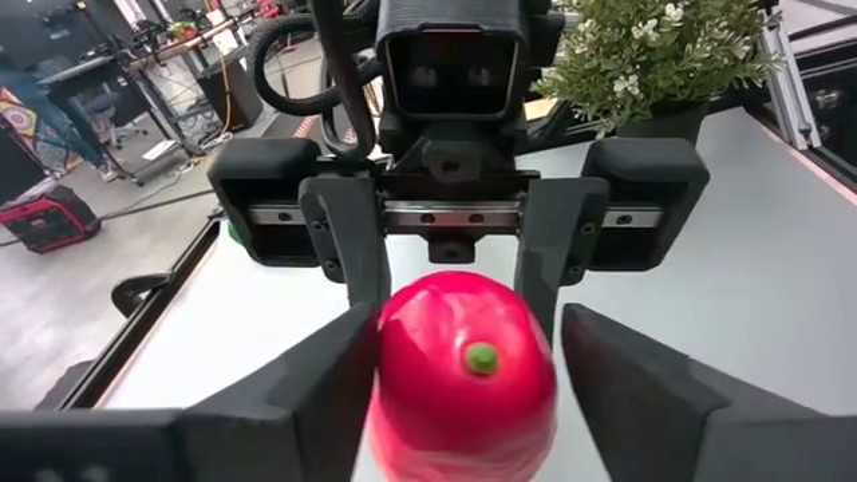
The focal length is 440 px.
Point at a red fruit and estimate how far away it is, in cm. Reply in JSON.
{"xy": [462, 409], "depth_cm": 8.8}
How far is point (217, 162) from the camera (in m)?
0.156
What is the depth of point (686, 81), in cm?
37.9
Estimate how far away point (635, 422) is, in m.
0.075
